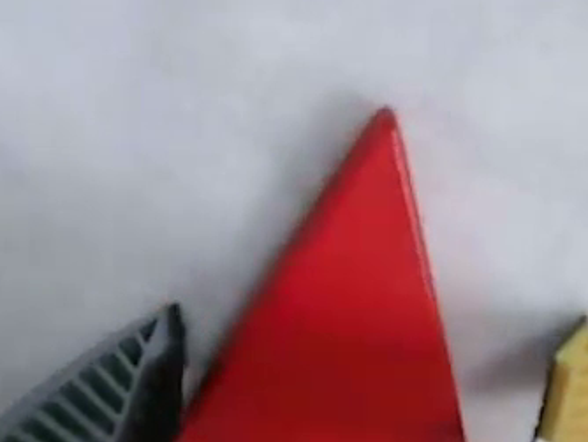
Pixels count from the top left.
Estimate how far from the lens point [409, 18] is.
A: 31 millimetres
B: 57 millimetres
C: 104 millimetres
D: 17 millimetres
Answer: C
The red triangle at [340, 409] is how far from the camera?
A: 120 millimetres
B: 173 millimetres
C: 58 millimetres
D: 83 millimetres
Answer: A
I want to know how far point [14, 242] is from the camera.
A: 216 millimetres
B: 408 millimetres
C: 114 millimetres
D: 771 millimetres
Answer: C
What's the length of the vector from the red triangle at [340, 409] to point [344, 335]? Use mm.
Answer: 12 millimetres.
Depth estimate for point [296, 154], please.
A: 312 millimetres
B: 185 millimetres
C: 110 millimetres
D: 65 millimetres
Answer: C
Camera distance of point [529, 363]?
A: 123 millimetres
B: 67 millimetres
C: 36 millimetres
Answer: A
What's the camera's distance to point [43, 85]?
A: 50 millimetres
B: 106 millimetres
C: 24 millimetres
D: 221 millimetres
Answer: B
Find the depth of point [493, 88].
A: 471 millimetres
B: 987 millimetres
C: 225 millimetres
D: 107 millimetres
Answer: D
